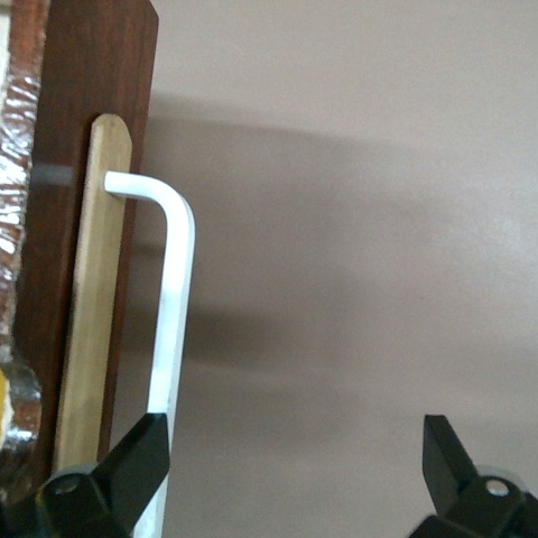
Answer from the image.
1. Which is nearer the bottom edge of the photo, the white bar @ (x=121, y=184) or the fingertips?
The fingertips.
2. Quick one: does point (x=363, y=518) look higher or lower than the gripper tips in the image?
Lower.
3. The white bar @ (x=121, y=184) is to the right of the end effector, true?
No.
